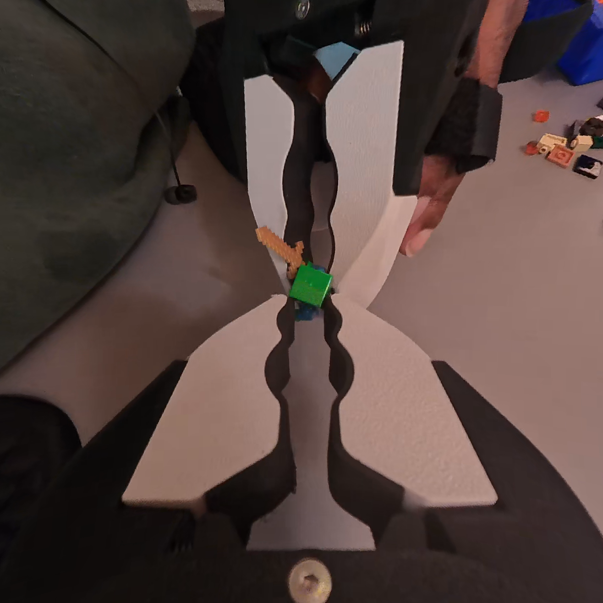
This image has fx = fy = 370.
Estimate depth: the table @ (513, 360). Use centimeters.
about 22.0 centimeters
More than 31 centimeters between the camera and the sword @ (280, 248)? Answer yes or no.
no
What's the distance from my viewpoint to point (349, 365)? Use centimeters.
about 9.4 centimeters
